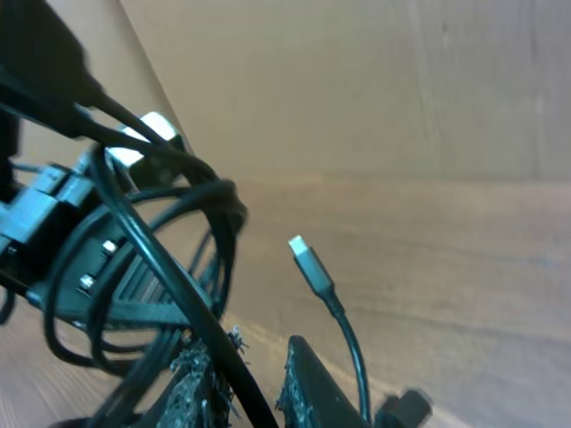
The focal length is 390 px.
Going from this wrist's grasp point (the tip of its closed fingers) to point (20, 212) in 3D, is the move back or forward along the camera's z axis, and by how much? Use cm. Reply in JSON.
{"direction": "forward", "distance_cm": 8.6}

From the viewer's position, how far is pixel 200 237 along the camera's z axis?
784 millimetres

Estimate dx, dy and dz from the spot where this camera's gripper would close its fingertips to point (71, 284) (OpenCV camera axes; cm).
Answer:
(-10.2, 0.1, 9.4)

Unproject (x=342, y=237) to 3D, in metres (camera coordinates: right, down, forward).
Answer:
(0.088, 0.037, 0.620)

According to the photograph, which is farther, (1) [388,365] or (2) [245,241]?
(2) [245,241]

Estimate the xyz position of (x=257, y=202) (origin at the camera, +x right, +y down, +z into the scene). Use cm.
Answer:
(-6.1, -2.4, 81.6)

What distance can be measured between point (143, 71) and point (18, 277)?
3.105 feet

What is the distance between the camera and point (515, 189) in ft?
1.868

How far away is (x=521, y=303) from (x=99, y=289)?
0.419m

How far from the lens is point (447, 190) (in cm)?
62.1

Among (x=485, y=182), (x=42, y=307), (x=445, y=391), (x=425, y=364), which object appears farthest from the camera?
(x=485, y=182)

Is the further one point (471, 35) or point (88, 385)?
point (88, 385)

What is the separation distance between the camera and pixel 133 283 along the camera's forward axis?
204 millimetres

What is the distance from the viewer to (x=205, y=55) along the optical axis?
2.699 ft

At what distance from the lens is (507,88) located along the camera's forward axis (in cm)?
52.1

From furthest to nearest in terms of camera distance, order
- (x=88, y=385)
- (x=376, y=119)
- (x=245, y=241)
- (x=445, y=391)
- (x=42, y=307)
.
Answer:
(x=245, y=241) > (x=376, y=119) > (x=88, y=385) > (x=445, y=391) > (x=42, y=307)

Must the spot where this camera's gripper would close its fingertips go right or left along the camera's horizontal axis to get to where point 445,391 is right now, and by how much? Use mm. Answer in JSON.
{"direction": "right", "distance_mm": 157}

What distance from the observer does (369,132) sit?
0.690 metres

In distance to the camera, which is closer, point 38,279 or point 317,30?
point 38,279

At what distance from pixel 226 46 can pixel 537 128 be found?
1.834ft

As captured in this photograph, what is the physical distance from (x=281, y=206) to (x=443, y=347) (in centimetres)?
42.5

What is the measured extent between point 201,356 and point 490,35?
560mm

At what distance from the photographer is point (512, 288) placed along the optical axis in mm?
441

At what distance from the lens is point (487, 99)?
543mm

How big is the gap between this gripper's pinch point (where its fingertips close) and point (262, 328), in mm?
444

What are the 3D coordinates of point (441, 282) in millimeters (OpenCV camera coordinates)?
(189, 83, 481)

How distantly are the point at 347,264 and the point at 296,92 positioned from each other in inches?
13.87
